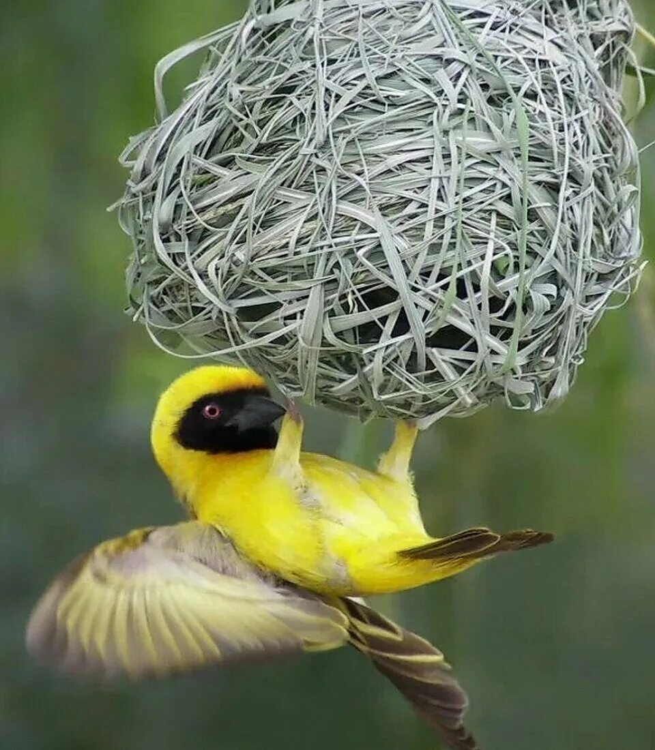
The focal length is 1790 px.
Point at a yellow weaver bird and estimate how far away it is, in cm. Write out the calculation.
Location: (303, 492)
Opposite edges: (153, 417), (460, 570)
Size in the image = sqrt((460 - 153)^2 + (570 - 417)^2) = 343 px
Actual size ≈ 7.8 cm
Distance = focal length * actual size / size in the image = 1790 * 7.8 / 343 = 40.7 cm
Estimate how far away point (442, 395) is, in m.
0.357
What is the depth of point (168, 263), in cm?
36.1
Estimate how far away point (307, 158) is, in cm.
35.2
